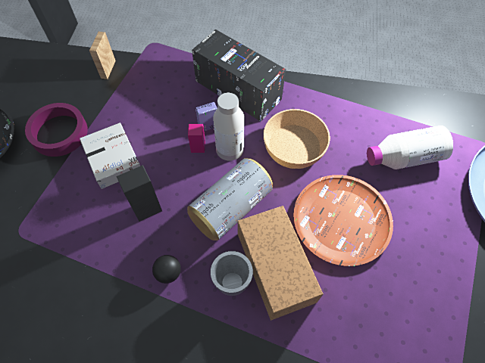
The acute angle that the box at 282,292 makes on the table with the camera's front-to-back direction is 21 degrees.
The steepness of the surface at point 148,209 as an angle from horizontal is 90 degrees.
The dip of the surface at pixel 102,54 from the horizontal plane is 90 degrees.
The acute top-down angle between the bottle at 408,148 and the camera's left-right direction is 13 degrees.
